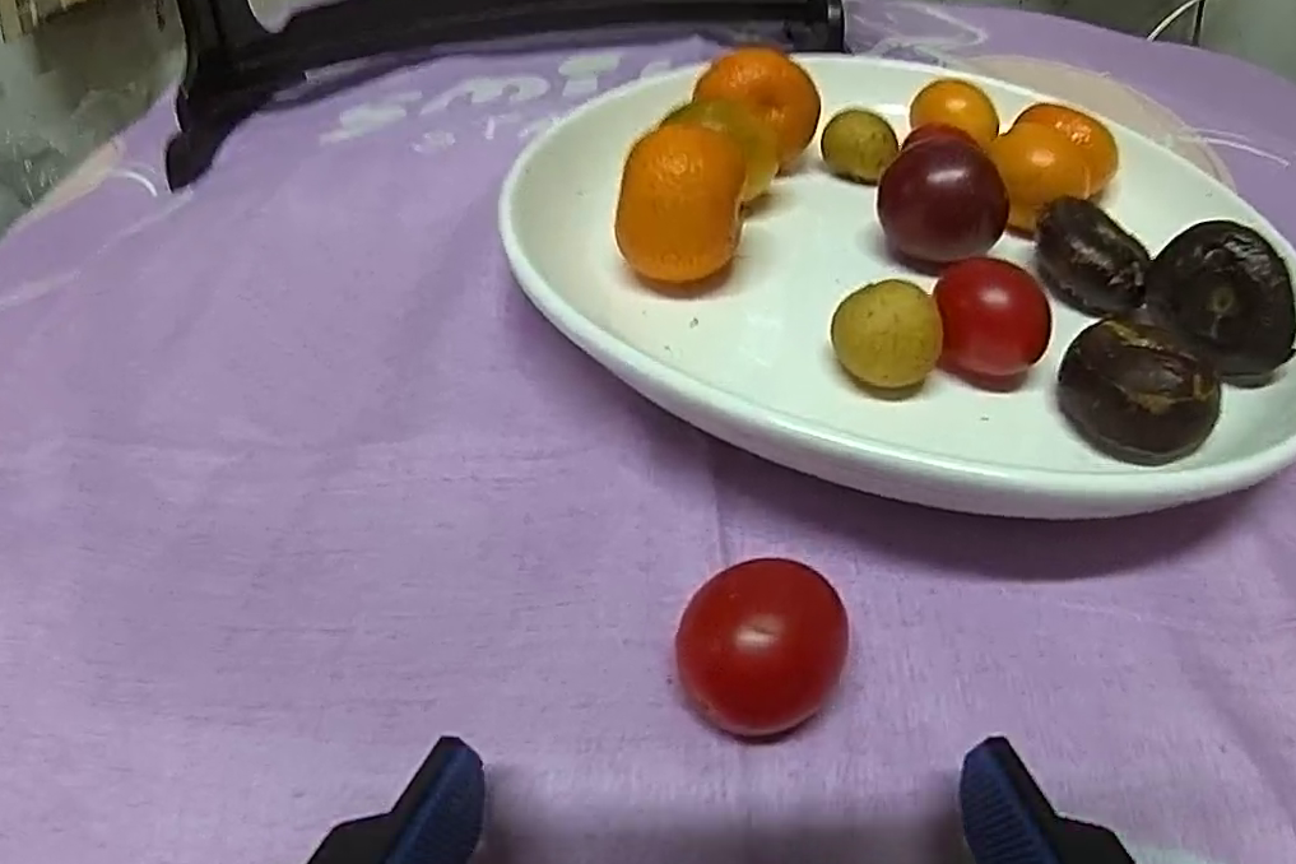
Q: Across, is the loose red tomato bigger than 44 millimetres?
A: No.
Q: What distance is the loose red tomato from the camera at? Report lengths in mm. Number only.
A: 124
